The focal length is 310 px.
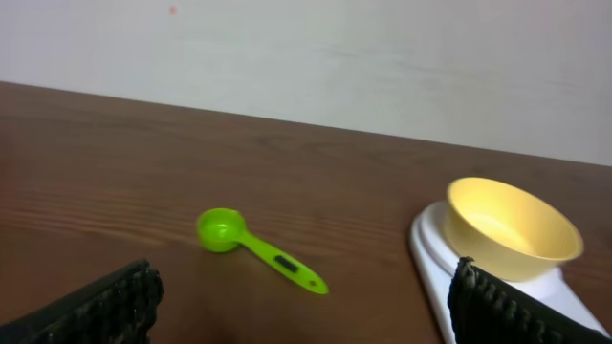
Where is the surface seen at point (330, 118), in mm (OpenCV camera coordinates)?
(43, -105, 615)

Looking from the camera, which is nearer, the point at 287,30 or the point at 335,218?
the point at 335,218

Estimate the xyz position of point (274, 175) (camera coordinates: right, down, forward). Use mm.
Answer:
(-48, 5, 443)

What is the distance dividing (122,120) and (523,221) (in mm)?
581

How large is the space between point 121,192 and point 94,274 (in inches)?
4.66

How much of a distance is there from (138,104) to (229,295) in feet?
1.474

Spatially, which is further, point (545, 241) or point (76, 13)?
point (76, 13)

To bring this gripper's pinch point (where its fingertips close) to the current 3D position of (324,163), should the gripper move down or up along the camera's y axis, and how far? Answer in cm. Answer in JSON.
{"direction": "up", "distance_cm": 4.7}

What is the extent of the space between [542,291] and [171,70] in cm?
61.4

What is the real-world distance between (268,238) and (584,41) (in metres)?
0.650

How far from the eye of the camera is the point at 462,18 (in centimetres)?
52.3

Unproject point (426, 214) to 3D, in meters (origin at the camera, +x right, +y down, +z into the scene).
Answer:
(0.133, 0.048, 0.351)

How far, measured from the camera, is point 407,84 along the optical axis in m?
0.581

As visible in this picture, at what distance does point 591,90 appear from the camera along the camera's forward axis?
59.6cm

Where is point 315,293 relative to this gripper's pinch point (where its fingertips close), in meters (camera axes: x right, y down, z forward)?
(0.007, 0.078, 0.190)

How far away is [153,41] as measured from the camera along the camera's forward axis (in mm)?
530

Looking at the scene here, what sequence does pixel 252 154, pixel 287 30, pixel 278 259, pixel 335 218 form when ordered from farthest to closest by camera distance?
pixel 287 30 > pixel 252 154 > pixel 335 218 > pixel 278 259

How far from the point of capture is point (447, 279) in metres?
0.294

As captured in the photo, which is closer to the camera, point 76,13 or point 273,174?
point 273,174

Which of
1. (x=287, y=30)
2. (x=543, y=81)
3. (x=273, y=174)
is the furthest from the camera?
(x=543, y=81)

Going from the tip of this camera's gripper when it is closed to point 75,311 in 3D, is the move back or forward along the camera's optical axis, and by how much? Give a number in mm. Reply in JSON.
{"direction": "back", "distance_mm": 30}

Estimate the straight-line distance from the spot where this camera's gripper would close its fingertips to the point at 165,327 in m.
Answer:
0.199

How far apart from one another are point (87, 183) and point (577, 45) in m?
0.801

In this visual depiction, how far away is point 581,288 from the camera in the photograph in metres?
0.350

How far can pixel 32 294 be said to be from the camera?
0.242m

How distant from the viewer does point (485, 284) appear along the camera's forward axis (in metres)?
0.079

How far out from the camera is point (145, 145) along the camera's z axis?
45.1cm
